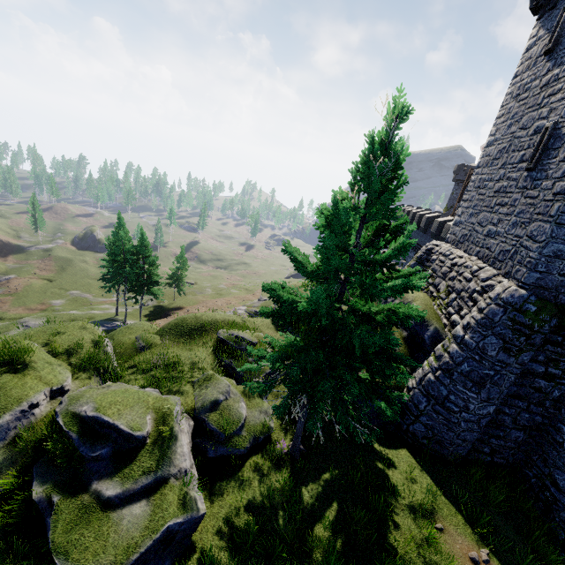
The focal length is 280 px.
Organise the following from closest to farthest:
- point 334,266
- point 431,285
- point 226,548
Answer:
point 334,266, point 226,548, point 431,285

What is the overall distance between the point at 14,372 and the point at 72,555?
682 cm

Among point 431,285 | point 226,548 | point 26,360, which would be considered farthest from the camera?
point 431,285

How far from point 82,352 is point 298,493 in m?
11.7

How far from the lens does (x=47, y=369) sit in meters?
11.2

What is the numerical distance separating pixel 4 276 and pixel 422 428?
78.9 metres

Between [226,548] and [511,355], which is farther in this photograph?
[511,355]

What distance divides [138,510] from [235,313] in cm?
1616

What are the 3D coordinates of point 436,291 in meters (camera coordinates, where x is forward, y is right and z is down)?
(17.23, 9.40, 0.57)

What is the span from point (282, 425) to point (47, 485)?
8.50 metres

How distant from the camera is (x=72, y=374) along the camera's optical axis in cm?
1220

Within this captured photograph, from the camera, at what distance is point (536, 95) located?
14.1 m

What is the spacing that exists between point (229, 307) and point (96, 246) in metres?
53.5

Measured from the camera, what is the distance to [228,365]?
16000mm

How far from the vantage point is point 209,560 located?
8.00 meters

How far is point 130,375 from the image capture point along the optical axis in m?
13.6

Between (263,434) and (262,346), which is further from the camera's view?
(262,346)

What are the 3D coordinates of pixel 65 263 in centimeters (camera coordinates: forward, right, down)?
(6738, -5169, -453)

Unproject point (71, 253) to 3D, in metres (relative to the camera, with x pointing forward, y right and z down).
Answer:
(72.88, -54.54, -7.40)

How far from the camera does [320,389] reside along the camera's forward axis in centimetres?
746

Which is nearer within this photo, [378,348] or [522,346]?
[378,348]

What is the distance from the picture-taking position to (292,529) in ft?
27.7

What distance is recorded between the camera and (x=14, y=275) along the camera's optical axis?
58281 mm
